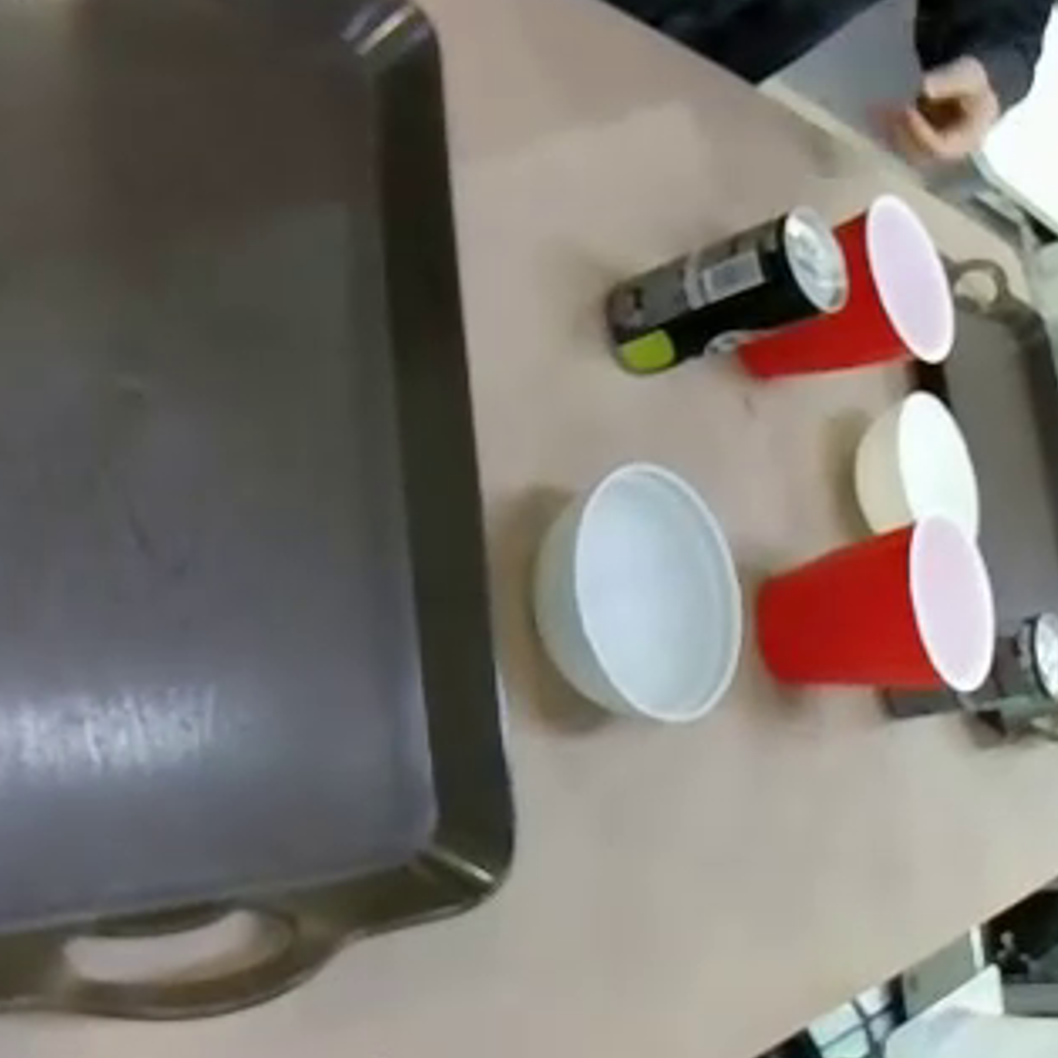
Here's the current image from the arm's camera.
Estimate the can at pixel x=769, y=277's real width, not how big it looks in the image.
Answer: About 5.0 centimetres.
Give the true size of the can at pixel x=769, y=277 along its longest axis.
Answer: About 12.7 centimetres.
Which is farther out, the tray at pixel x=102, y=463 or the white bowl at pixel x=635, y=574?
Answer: The white bowl.
